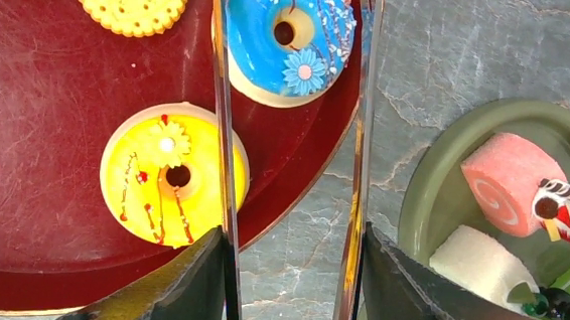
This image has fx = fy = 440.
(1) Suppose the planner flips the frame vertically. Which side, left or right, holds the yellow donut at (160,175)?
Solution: Left.
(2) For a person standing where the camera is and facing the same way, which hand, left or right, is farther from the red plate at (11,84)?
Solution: Right.
